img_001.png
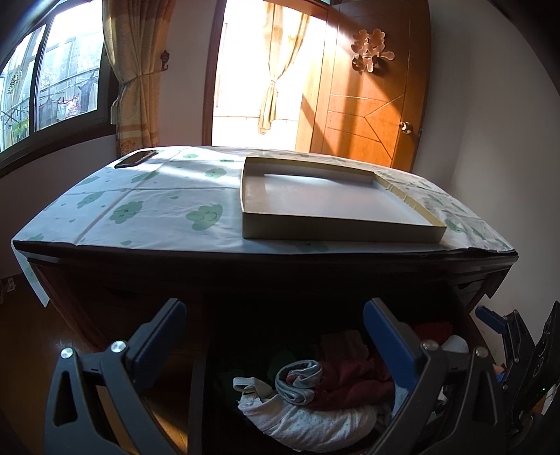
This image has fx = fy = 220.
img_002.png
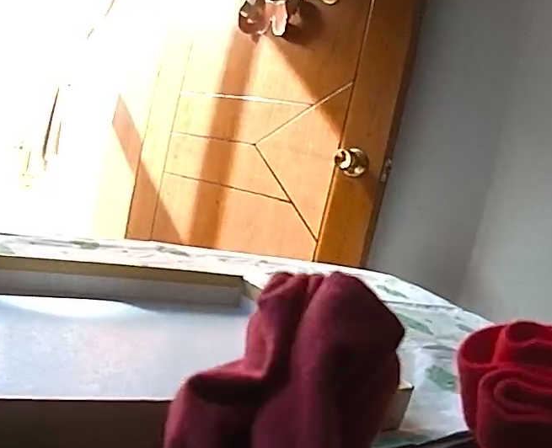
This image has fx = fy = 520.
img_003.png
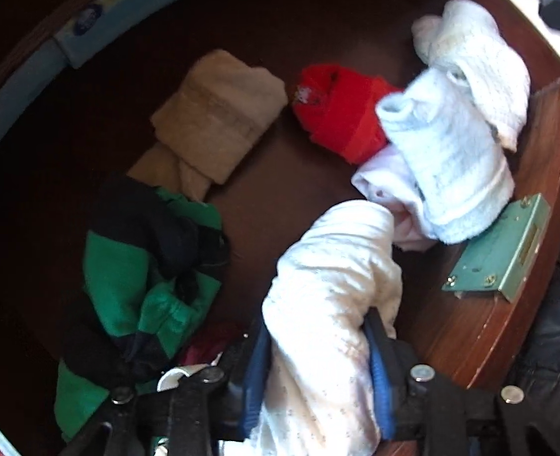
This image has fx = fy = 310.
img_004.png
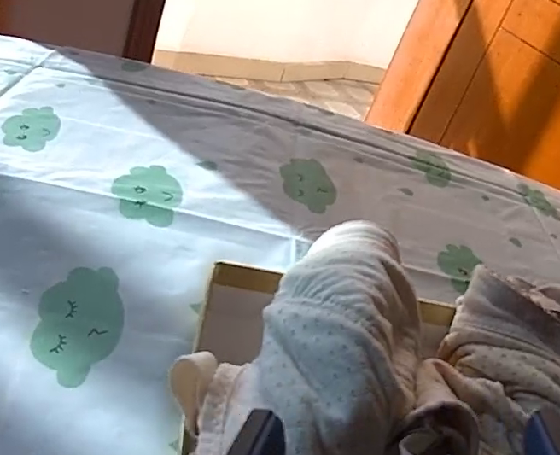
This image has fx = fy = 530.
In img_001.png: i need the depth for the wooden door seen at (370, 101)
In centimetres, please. 93.0
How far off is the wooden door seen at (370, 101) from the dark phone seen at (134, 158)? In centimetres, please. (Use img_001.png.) 117.3
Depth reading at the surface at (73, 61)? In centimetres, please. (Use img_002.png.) 289.4
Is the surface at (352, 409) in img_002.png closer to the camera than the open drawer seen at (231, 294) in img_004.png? Yes.
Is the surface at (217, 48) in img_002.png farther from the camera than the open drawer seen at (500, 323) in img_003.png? Yes.
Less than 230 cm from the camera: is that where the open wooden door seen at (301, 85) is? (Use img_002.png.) Yes.
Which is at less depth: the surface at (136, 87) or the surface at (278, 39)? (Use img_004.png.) surface at (136, 87)
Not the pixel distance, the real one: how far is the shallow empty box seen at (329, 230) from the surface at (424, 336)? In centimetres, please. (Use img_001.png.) 22.8
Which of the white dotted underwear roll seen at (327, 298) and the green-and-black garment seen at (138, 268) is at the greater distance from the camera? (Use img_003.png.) green-and-black garment
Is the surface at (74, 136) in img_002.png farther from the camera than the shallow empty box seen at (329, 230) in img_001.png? Yes.
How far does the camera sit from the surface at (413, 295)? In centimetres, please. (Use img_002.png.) 80.2
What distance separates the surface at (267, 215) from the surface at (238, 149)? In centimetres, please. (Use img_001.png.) 48.9
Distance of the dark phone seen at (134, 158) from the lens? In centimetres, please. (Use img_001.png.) 47.1
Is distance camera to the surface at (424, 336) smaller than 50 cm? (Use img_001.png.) Yes.
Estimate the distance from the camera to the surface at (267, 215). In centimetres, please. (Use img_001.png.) 20.6
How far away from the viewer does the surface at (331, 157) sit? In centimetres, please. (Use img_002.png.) 118.6
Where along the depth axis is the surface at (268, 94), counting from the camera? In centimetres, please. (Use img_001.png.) 248.2
